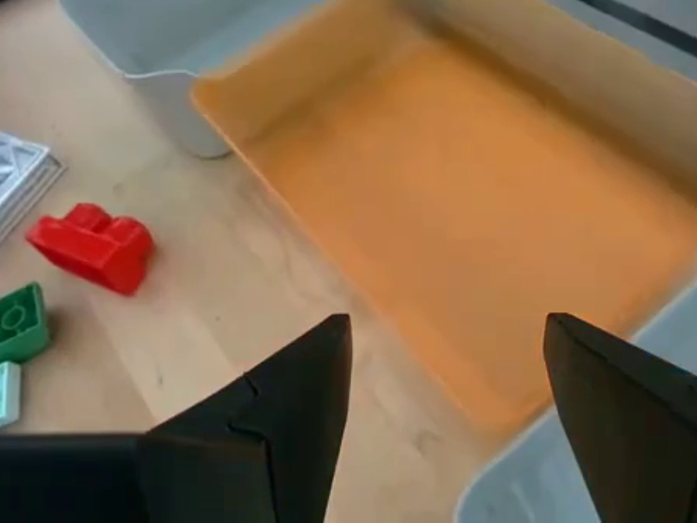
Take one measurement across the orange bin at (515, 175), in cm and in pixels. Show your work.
True size ≈ 18.8 cm
Edges: (341, 271), (606, 37)
Size in pixels = √((606 - 341)² + (271 - 37)²) = 354 px
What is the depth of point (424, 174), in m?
0.31
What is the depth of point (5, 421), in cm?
25.7
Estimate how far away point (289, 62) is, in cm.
31.1
